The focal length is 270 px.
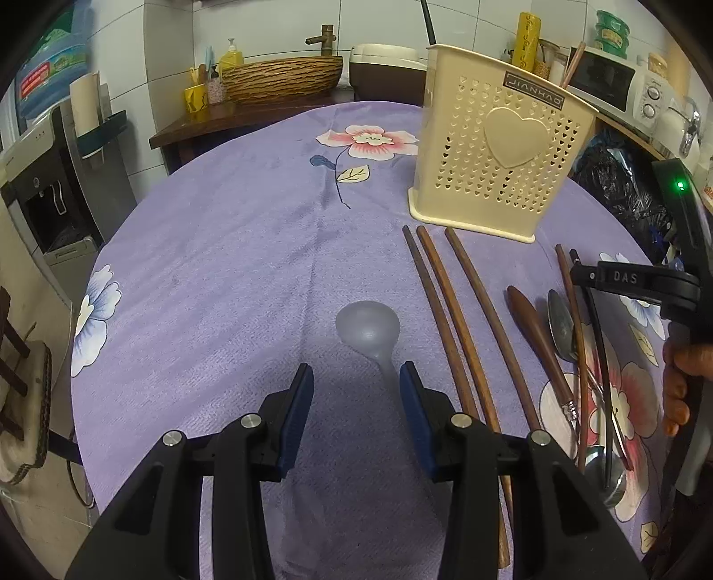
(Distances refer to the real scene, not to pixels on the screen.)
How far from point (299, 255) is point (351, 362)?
9.0cm

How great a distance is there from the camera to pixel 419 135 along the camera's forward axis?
0.396 m

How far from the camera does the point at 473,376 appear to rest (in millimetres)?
143

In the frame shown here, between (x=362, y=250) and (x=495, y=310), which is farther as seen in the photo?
(x=362, y=250)

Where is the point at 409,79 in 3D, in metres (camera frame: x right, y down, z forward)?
(0.136, -0.568, 0.524)

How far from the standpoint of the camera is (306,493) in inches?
3.99

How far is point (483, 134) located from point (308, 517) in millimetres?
258

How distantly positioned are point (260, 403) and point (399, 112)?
561mm

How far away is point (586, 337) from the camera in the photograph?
0.162 metres

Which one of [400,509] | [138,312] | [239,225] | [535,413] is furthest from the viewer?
[239,225]

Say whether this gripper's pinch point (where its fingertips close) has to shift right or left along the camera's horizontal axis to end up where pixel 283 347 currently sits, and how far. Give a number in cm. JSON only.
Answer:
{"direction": "left", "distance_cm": 4.1}

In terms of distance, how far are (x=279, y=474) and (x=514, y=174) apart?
9.59 inches

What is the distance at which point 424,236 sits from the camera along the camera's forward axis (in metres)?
0.210

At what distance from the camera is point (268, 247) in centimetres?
19.6

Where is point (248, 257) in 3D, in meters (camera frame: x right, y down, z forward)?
(-0.080, -0.031, 0.189)

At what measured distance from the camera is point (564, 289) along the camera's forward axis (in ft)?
0.636

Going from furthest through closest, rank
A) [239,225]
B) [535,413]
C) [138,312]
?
1. [239,225]
2. [138,312]
3. [535,413]

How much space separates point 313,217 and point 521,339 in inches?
7.36

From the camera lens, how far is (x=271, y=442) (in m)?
0.070

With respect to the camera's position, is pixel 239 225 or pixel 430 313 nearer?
pixel 430 313

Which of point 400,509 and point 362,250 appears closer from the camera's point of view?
point 400,509

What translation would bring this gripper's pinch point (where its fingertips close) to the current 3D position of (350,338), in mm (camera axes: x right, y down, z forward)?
(-3, -13, 24)

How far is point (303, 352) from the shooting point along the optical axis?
147 mm

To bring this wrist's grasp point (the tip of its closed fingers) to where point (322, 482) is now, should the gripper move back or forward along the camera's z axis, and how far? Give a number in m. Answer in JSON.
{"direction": "back", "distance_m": 0.025}

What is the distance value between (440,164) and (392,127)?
0.301 m

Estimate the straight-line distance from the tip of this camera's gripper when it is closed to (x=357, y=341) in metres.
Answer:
0.026

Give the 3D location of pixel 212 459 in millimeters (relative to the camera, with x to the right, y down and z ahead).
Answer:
(-42, 46, 62)
